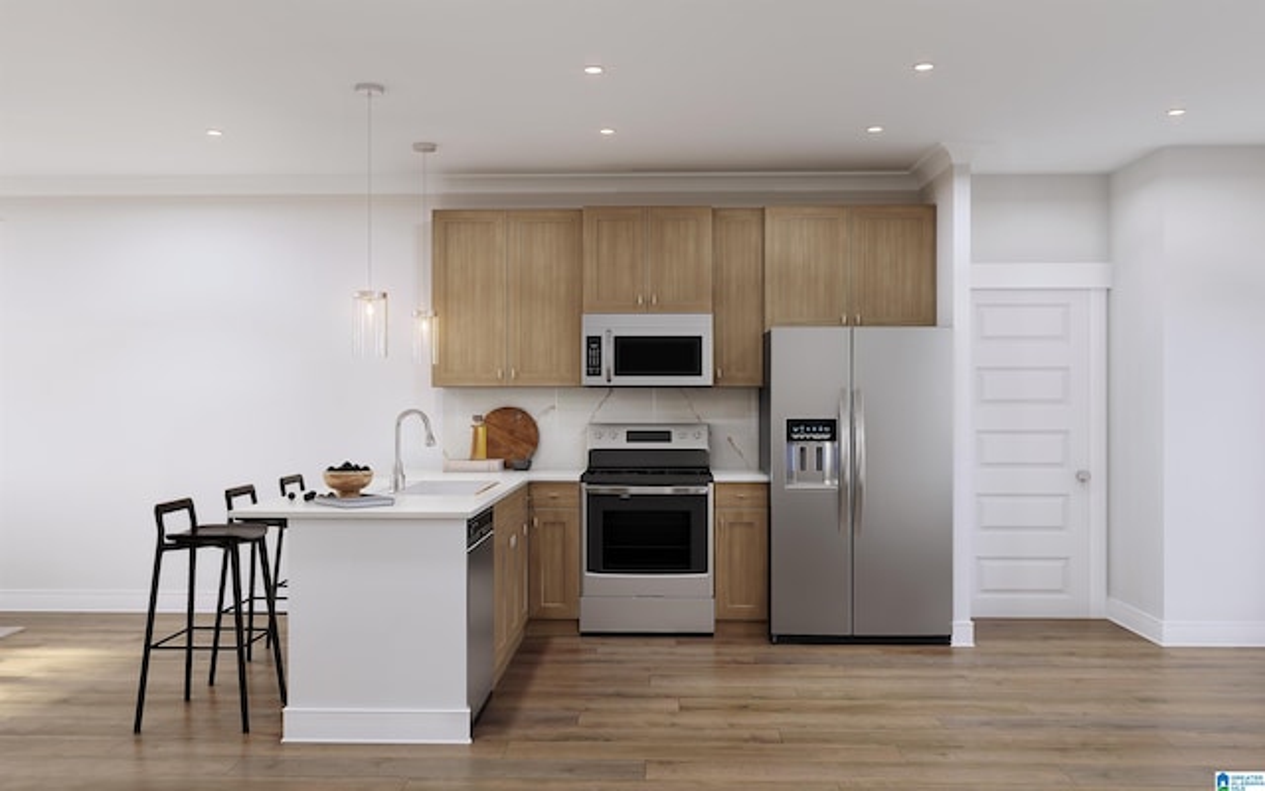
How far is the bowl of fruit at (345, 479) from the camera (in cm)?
369.9
